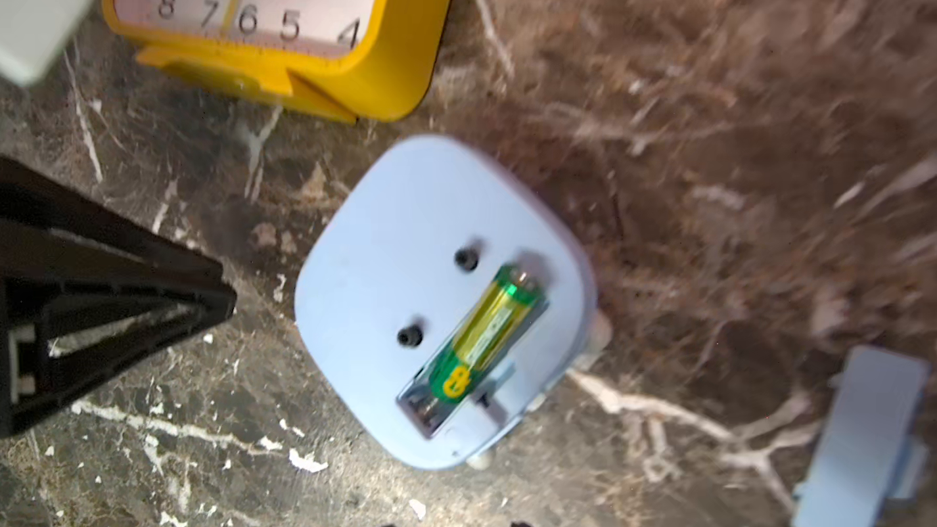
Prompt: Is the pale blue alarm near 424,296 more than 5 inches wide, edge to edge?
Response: no

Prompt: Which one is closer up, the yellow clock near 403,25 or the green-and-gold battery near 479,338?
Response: the green-and-gold battery

